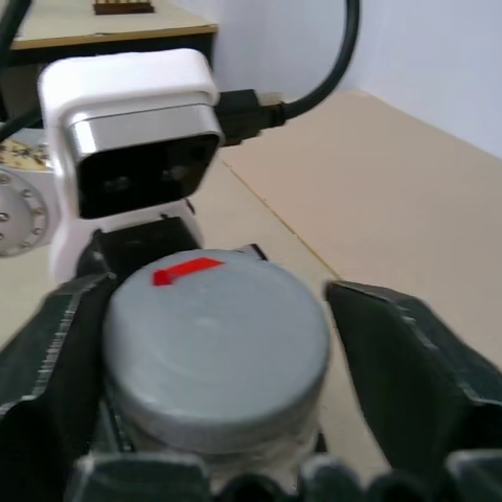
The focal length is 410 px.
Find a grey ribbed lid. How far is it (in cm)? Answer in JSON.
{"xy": [213, 335], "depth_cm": 8.6}
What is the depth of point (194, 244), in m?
0.14
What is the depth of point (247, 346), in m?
0.08
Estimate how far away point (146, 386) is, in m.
0.08
